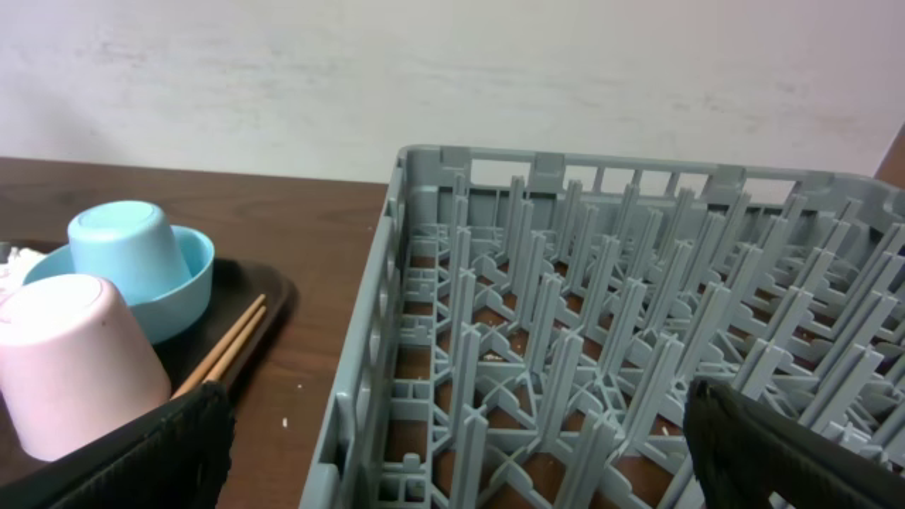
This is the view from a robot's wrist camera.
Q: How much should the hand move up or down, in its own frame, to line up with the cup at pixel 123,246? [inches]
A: 1.8 inches down
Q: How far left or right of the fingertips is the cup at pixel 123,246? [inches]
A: 8.3 inches to the left
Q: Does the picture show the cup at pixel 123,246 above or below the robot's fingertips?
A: above
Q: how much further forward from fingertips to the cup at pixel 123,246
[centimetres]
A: 19.4 centimetres
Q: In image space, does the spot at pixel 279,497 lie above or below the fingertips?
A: below
